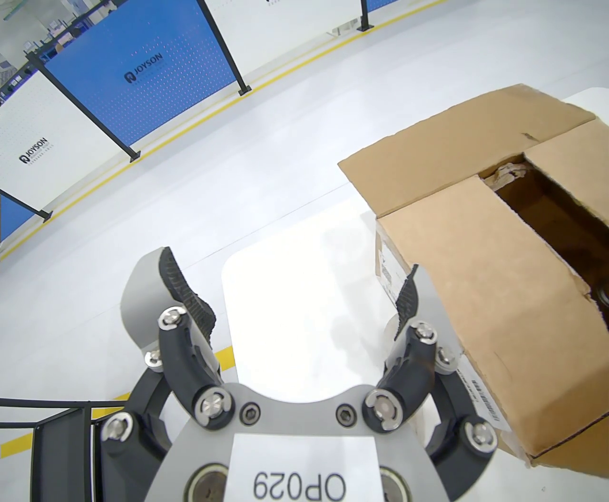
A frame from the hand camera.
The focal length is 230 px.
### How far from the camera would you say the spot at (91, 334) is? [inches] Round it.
55in

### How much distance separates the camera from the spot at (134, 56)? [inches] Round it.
71in

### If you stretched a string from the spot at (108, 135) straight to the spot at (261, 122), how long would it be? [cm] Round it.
158cm

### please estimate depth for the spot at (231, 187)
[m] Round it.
1.64m

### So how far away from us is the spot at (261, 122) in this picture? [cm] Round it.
193cm

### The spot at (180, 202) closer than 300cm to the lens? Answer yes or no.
Yes

